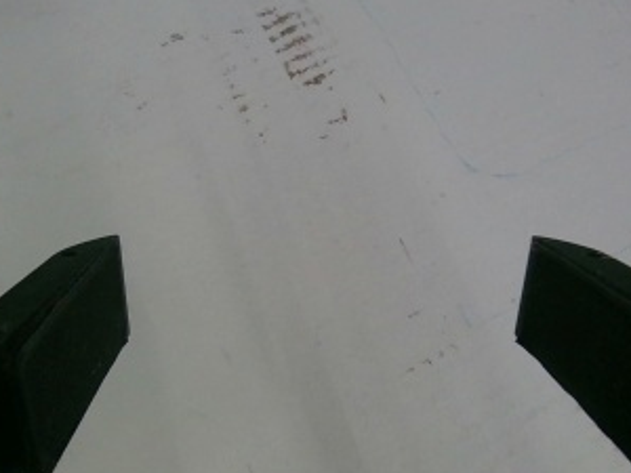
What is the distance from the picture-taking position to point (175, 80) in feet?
1.00

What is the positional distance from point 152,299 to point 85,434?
8.0cm

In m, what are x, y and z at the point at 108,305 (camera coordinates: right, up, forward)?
(-0.040, -0.013, 0.084)

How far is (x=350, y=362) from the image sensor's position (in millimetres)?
264

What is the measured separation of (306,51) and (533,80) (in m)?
0.16

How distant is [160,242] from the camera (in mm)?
272

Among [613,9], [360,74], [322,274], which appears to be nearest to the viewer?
[322,274]

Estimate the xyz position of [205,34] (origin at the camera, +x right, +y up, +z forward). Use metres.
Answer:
(-0.079, 0.144, 0.317)

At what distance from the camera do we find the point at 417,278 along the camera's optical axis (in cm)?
28.3

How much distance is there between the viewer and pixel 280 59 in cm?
31.7

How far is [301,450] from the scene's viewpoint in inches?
9.78

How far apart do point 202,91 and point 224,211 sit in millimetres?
88

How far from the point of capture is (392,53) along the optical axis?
329 mm

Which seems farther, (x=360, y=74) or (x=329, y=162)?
(x=360, y=74)

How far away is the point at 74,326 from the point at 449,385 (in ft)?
0.78

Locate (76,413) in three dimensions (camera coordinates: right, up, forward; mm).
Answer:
(-40, -29, 72)

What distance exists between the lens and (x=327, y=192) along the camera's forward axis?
0.29 metres

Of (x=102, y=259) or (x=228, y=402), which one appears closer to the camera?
(x=102, y=259)

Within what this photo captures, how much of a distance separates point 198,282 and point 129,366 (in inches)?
2.39

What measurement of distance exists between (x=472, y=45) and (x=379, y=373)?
24.2 centimetres

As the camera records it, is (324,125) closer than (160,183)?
No

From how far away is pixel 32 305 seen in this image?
2.56 inches

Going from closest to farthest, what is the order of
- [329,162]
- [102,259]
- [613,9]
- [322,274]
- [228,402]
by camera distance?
1. [102,259]
2. [228,402]
3. [322,274]
4. [329,162]
5. [613,9]
